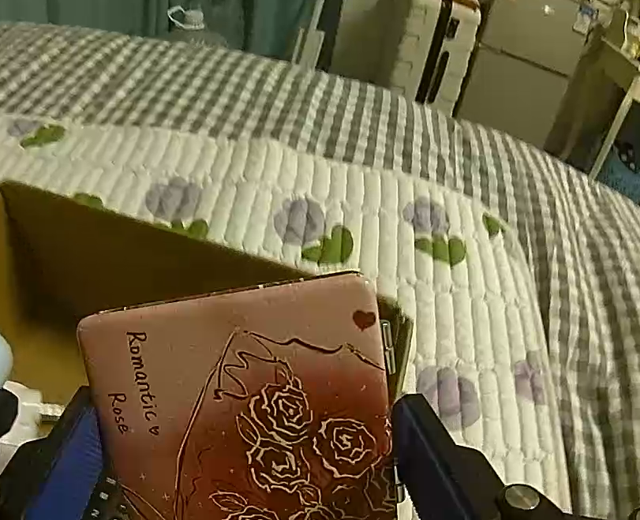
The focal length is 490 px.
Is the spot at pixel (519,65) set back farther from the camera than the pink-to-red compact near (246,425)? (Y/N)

Y.

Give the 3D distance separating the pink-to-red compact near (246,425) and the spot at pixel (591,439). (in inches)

About 11.8 inches apart.

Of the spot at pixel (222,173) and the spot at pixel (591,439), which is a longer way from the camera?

The spot at pixel (222,173) lies farther out.

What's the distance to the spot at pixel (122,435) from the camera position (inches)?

Roughly 3.8 inches from the viewpoint.

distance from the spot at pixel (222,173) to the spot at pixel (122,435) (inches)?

I'd say 12.6 inches.

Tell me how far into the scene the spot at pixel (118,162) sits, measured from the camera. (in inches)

Roughly 15.2 inches from the viewpoint.

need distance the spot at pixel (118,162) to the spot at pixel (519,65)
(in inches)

About 66.9 inches apart.

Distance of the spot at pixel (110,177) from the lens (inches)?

Somewhere near 14.7 inches.

